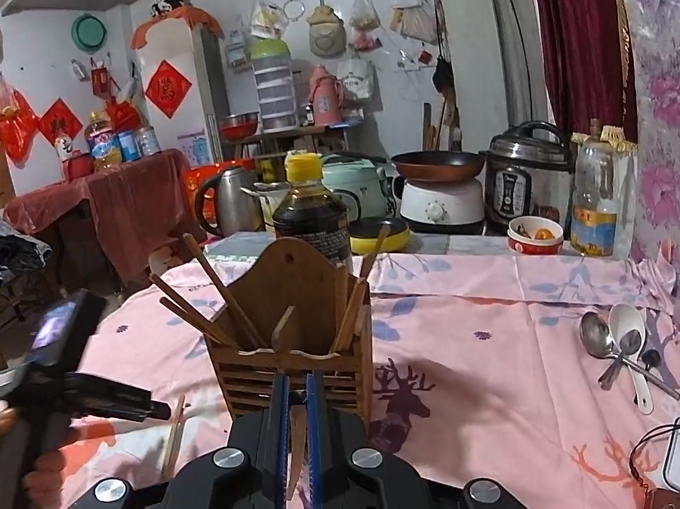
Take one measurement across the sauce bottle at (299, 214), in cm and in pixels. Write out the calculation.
True size: about 7.2 cm
Endpoints: (273, 217), (346, 210)
Size in pixels = sqrt((346 - 273)^2 + (217 - 210)^2) = 73 px
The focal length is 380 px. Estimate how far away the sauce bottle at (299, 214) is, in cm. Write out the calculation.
Distance from the camera = focal length * true size / size in pixels = 380 * 7.2 / 73 = 37.5 cm
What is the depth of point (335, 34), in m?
2.08
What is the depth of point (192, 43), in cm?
211.9
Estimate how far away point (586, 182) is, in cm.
59.9
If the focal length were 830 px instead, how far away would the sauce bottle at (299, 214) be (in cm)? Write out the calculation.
Distance from the camera = focal length * true size / size in pixels = 830 * 7.2 / 73 = 81.9 cm
